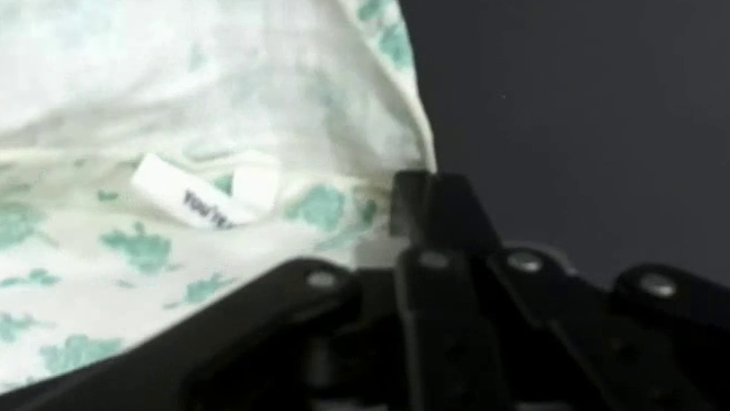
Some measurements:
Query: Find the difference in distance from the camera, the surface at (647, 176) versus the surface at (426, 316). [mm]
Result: 213 mm
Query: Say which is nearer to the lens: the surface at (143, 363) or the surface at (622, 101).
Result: the surface at (143, 363)
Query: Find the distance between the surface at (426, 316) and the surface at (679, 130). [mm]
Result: 235 mm
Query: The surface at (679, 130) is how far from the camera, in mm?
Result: 312 mm
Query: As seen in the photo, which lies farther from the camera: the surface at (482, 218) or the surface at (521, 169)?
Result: the surface at (521, 169)
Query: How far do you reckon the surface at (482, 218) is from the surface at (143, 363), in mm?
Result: 72 mm
